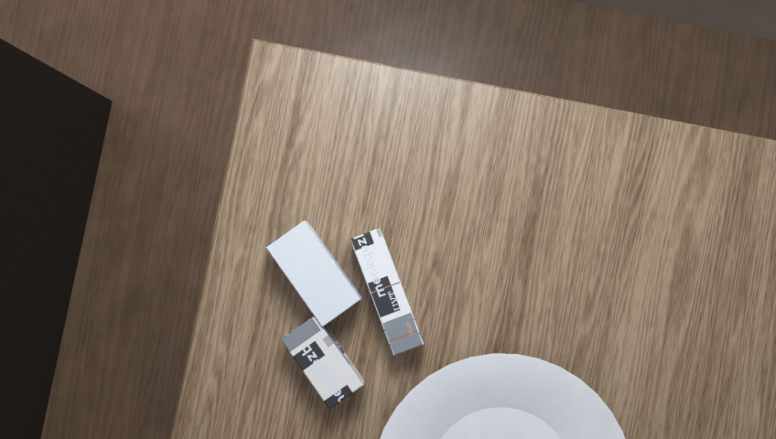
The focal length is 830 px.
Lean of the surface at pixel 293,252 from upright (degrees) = 90
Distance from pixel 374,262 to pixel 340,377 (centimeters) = 9.3
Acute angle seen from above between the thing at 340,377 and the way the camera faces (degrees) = 35
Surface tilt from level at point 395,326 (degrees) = 0
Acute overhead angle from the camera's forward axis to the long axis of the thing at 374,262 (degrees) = 21
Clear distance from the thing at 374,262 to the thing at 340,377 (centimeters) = 3.2
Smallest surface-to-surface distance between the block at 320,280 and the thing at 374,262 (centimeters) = 0.8
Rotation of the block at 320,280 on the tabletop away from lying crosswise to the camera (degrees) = 54
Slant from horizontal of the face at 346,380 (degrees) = 0
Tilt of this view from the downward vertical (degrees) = 3
